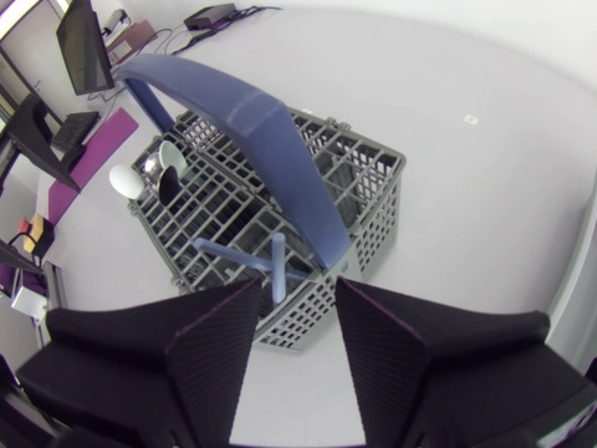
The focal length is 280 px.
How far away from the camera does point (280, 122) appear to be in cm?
7.9

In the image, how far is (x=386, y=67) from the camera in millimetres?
398

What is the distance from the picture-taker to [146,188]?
0.723 ft

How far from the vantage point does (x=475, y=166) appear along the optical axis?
27.0 cm

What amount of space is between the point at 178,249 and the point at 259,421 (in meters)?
0.173

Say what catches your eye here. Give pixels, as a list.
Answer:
- blue-handled utensil (277,269)

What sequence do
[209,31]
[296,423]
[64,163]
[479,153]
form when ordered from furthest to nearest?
[209,31] > [64,163] > [479,153] > [296,423]

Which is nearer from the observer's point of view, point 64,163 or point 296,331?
point 296,331

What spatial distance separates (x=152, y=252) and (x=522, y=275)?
0.433m

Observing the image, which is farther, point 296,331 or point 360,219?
point 296,331

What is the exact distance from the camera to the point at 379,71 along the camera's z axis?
397mm

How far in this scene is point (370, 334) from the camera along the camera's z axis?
0.073 metres

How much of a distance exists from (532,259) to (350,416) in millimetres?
223

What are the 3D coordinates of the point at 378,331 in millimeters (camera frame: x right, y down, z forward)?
(20, 28, 67)

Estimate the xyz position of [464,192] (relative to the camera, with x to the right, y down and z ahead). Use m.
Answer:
(0.175, -0.032, 0.261)

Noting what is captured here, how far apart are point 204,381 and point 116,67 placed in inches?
62.19

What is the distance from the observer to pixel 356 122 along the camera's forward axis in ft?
1.155

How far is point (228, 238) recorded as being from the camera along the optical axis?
175mm
